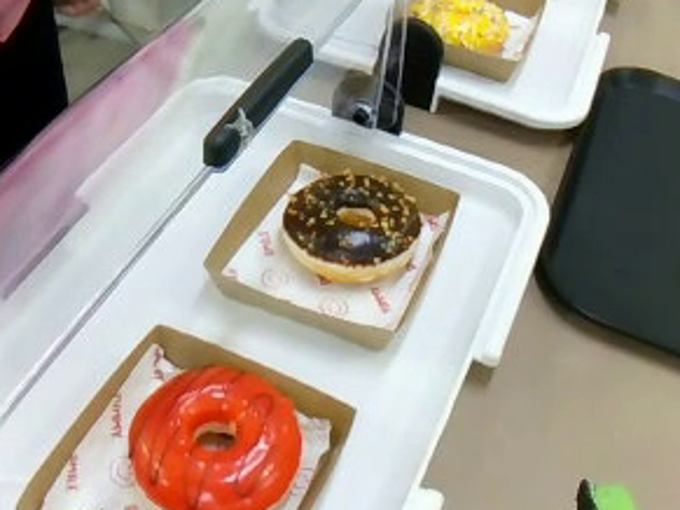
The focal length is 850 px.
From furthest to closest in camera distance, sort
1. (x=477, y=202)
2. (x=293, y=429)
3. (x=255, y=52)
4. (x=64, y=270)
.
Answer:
(x=477, y=202) > (x=293, y=429) > (x=255, y=52) > (x=64, y=270)

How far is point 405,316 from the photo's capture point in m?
0.532

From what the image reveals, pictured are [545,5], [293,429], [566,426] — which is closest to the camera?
[293,429]

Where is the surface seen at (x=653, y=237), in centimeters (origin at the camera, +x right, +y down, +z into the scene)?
(24.5, -1.4, 63.3)

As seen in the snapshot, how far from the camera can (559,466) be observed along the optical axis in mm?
487

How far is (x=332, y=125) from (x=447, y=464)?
29.2 cm

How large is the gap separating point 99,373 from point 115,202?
0.638ft

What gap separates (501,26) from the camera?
774mm

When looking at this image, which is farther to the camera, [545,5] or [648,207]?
[545,5]

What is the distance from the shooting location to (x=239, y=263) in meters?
0.561

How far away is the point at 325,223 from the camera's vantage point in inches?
22.48

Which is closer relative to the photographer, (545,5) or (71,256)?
(71,256)

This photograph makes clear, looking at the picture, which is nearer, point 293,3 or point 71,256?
point 71,256

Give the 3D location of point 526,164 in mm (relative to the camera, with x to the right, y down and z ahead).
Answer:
(153, -73, 679)

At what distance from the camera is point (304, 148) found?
61.9 cm

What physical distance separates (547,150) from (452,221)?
138 mm

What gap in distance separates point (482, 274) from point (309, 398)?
0.173m

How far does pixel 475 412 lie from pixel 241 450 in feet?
0.501

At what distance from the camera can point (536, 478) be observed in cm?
48.0

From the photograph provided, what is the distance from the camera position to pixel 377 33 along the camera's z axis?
639 mm

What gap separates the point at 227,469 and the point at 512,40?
532 mm

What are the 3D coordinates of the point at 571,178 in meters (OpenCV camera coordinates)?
(0.186, -0.061, 0.663)

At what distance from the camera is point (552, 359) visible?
54.3cm
